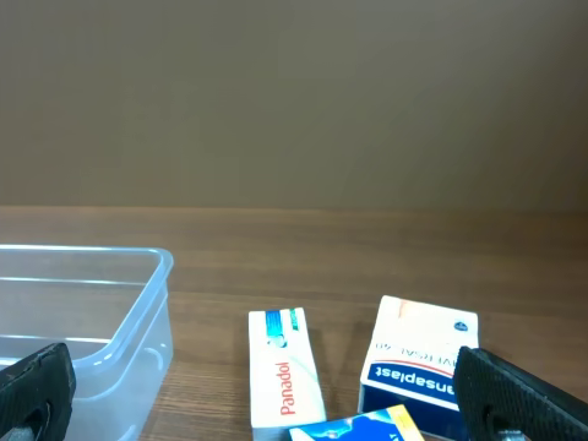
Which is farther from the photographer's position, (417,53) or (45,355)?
(417,53)

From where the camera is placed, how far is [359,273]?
1.549 feet

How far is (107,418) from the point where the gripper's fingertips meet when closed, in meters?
0.198

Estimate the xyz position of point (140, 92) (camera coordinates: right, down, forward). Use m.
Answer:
(-0.225, -0.187, 0.568)

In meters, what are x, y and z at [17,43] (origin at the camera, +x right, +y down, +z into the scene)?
(-0.396, -0.254, 0.543)

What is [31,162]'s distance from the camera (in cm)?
62.5

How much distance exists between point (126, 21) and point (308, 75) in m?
0.257

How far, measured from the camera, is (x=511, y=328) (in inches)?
15.24

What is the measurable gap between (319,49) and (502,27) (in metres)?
0.233

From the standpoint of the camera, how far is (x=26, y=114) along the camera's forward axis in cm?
58.9

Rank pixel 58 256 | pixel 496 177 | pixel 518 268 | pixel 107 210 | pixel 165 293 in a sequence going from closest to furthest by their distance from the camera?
pixel 165 293, pixel 58 256, pixel 518 268, pixel 496 177, pixel 107 210

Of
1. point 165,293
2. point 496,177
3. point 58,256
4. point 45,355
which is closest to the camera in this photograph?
point 45,355

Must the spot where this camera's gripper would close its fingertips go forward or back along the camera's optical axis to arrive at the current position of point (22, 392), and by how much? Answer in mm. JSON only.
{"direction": "back", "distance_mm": 23}

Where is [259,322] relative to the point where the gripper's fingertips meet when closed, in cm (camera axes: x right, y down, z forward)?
(-2.8, 5.9, 27.0)

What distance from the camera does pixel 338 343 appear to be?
368 mm

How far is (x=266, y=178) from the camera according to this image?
2.033 feet

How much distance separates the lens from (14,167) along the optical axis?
0.631m

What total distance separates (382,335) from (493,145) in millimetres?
385

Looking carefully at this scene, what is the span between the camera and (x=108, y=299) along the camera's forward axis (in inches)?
13.32

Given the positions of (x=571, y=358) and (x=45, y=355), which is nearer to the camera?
(x=45, y=355)

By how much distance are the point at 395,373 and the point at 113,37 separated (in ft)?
1.789

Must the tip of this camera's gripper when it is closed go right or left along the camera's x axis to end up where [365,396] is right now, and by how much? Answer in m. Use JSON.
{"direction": "right", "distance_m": 0.057}

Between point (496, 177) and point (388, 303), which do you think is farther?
point (496, 177)

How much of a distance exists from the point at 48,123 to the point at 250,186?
1.080 ft

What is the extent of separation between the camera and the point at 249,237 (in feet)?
1.825

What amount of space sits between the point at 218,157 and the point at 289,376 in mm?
390

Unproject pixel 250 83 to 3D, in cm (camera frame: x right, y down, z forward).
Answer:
(-6.2, -19.2, 55.6)
